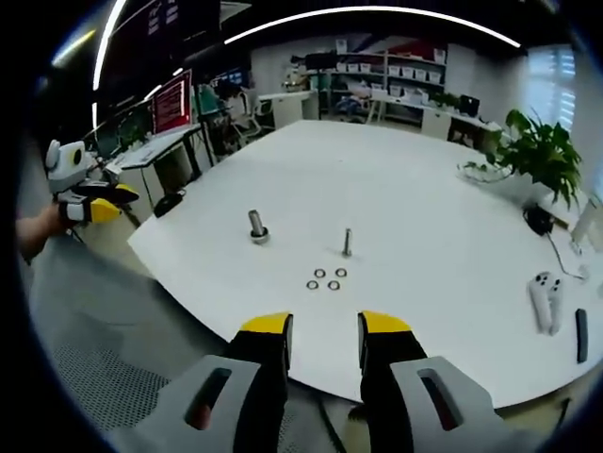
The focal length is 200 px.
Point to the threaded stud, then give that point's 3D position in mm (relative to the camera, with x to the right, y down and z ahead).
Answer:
[348,242], at (50, 25, 318)

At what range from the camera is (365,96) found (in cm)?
392.6

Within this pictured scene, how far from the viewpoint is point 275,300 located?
0.929ft

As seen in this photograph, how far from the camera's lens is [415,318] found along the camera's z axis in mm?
244

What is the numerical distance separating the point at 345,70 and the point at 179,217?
606.9 cm

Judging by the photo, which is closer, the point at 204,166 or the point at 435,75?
the point at 204,166

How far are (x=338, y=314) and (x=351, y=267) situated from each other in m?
0.09

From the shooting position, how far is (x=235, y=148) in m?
2.44

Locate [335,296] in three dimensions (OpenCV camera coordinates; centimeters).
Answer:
(2.8, 10.5, 28.5)

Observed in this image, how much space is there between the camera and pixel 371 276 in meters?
0.31

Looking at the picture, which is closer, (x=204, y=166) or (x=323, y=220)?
(x=323, y=220)

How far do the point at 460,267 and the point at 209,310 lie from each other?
1.463ft

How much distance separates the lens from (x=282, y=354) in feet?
0.22

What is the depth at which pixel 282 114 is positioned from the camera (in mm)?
3444

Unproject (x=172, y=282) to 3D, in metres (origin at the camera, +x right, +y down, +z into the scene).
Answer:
(-0.284, 0.110, 0.305)

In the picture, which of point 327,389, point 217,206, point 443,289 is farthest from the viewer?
point 217,206

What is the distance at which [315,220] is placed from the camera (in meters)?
0.42

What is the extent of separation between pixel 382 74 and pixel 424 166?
5.37 metres
